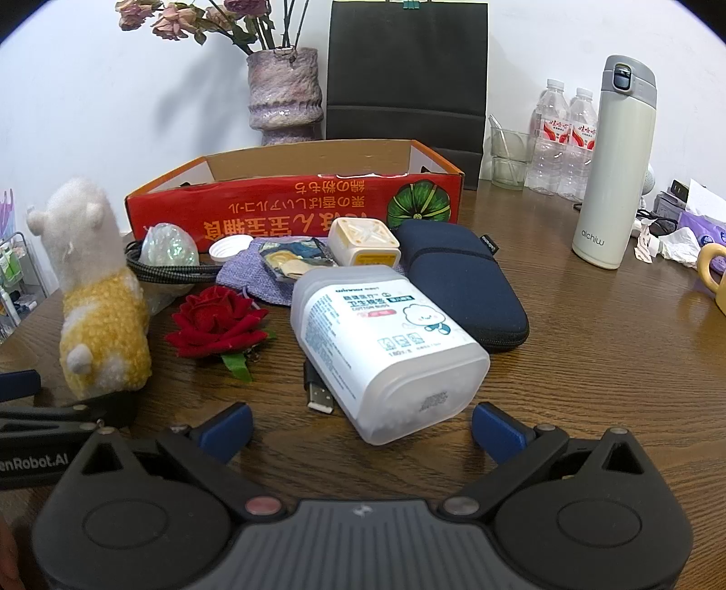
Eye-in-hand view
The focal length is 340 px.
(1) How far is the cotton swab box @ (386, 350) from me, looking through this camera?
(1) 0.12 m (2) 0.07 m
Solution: (1) 0.12 m
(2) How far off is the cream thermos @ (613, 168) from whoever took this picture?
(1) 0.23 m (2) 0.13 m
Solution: (1) 0.23 m
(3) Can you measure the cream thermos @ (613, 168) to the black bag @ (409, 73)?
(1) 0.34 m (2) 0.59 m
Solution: (1) 0.34 m
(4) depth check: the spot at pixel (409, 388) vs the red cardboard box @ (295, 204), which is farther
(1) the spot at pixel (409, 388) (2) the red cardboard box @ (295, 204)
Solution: (2) the red cardboard box @ (295, 204)
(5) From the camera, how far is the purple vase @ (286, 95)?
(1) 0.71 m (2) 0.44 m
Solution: (2) 0.44 m
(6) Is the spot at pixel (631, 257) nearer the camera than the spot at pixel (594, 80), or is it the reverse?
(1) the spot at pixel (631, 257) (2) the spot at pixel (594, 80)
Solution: (1) the spot at pixel (631, 257)
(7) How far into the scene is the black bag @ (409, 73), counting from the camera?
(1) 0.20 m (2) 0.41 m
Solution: (2) 0.41 m
